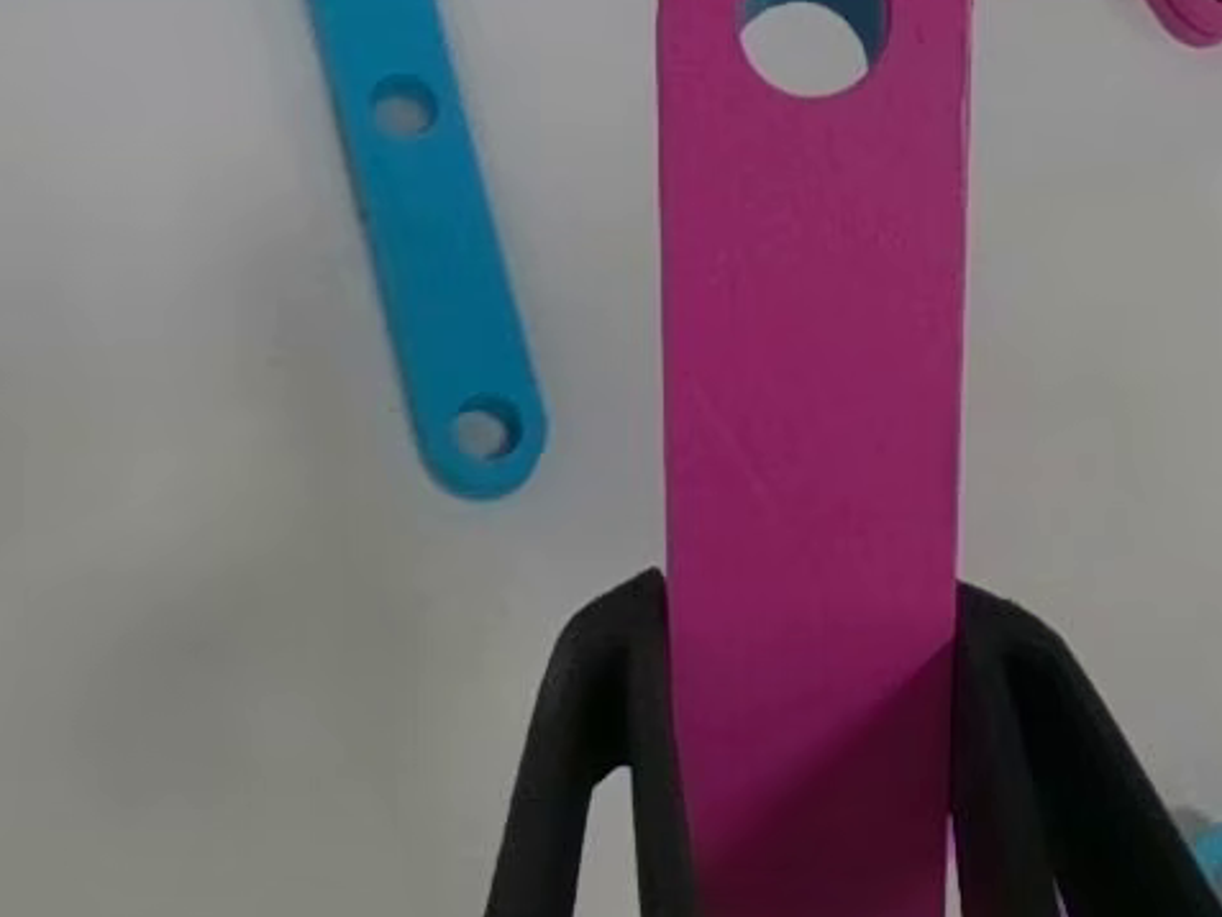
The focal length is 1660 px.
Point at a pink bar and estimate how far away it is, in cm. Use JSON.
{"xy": [813, 439], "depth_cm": 11.0}
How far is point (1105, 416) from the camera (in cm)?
27.5
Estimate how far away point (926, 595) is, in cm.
11.3
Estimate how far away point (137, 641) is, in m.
0.230
